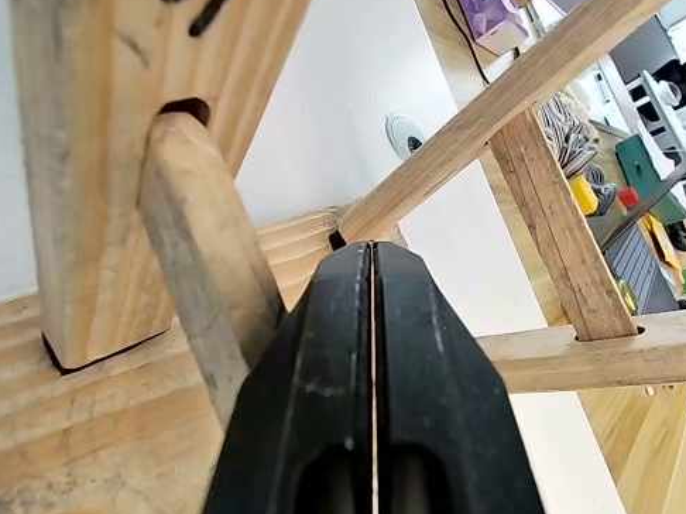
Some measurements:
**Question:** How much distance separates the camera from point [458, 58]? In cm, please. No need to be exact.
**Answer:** 53cm.

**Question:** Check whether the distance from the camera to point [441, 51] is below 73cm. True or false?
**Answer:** True.

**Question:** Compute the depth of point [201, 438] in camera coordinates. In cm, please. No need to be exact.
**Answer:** 17cm.

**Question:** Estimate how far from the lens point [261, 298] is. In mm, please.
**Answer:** 78mm.

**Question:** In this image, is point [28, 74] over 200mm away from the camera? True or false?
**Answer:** False.

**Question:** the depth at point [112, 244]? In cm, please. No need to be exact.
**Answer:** 10cm.

